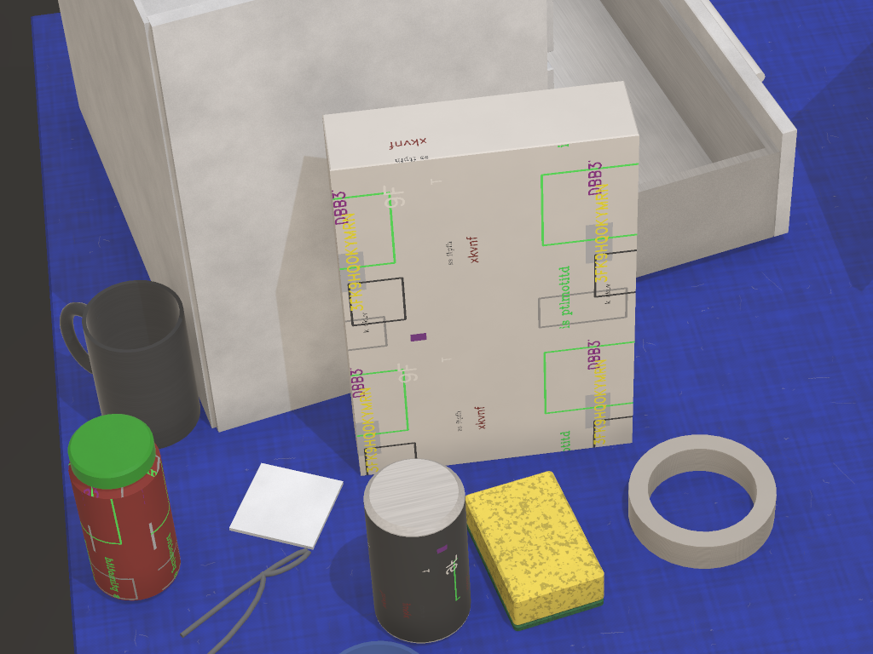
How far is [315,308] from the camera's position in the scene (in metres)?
1.69

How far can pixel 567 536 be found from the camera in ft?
5.28

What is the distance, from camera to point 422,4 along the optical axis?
1.53m

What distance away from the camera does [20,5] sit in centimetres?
319.6

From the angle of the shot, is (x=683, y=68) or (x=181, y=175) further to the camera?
(x=683, y=68)

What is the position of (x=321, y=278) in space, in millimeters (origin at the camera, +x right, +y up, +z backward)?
(-81, 35, -1668)

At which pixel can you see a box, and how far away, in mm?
[488,272], 1571 mm

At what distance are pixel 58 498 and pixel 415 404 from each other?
40.01 inches

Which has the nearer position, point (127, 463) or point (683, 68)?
point (127, 463)

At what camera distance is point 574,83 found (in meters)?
1.98

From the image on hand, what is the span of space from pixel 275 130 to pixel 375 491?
24.8 centimetres

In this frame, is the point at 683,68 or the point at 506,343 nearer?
the point at 506,343

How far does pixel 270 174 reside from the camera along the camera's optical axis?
5.200ft

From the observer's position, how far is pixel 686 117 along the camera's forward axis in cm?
192.7

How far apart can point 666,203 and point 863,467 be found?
0.817 ft

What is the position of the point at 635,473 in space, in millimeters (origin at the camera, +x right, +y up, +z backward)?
(140, -103, -1661)

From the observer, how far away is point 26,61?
311.1 centimetres

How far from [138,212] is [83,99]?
0.645ft

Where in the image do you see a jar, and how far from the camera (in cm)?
[124, 507], 155.4 cm
